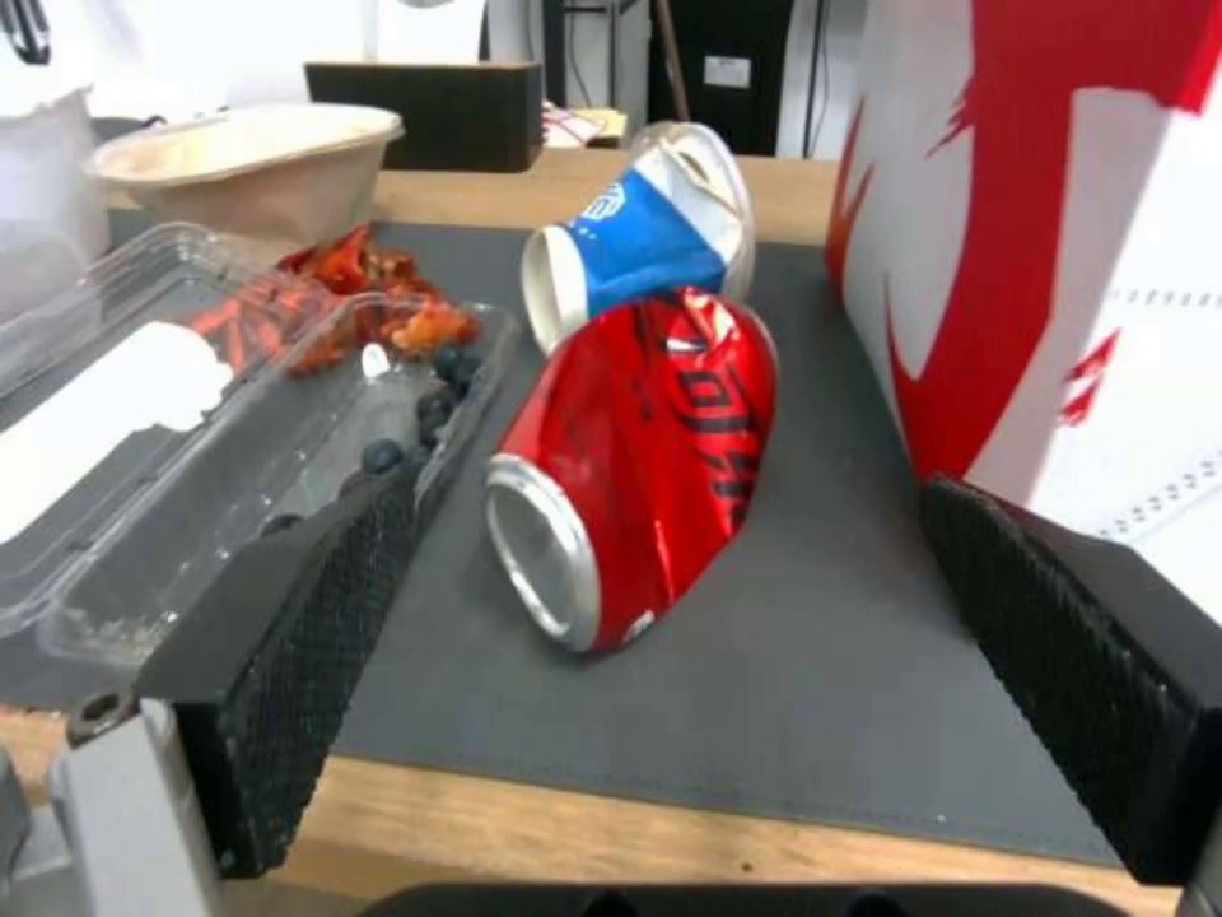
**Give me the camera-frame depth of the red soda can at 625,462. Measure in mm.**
Close to 214 mm.

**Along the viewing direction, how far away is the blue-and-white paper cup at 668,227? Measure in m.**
0.352 m, roughly.

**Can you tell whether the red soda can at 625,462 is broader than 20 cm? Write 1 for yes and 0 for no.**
0

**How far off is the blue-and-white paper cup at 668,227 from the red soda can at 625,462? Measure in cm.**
It's about 17.3 cm.

